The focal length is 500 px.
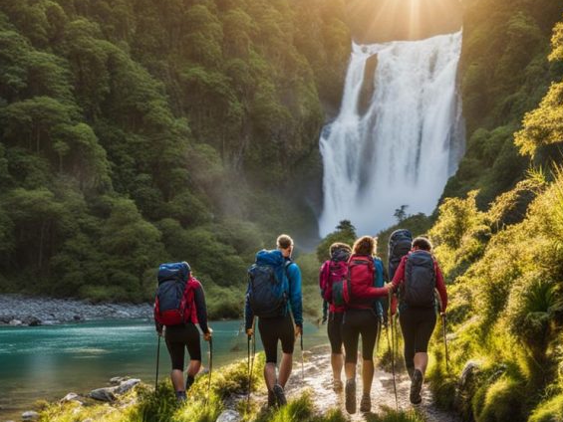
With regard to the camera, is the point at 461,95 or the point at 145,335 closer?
the point at 145,335

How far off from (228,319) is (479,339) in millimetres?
37032

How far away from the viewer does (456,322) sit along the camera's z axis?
11.2 m

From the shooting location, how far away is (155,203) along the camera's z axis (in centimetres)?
6338

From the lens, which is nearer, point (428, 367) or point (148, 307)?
point (428, 367)

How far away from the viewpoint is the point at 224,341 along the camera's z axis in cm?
2347

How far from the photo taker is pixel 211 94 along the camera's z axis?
77172 millimetres

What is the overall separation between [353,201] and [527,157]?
40.9m

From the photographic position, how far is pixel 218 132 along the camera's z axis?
77683 millimetres

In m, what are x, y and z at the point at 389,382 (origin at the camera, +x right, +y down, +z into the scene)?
(2.06, 3.35, 9.86)

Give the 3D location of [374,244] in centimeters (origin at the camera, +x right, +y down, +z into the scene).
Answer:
(125, 47, 704)

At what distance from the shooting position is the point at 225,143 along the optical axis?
257 feet

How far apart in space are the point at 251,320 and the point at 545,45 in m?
53.9

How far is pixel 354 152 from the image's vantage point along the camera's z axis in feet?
253

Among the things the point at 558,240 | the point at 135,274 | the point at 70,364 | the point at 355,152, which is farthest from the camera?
the point at 355,152

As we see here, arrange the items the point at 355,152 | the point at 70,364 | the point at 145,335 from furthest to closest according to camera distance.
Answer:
the point at 355,152
the point at 145,335
the point at 70,364

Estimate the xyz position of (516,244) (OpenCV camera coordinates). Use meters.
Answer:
(3.43, 0.50, 7.72)

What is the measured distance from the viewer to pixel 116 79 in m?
68.6

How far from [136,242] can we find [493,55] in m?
43.6

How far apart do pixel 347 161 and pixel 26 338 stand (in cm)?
5991

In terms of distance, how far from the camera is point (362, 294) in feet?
21.3

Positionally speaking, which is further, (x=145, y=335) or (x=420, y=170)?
(x=420, y=170)

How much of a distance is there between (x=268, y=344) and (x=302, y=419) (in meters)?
1.24
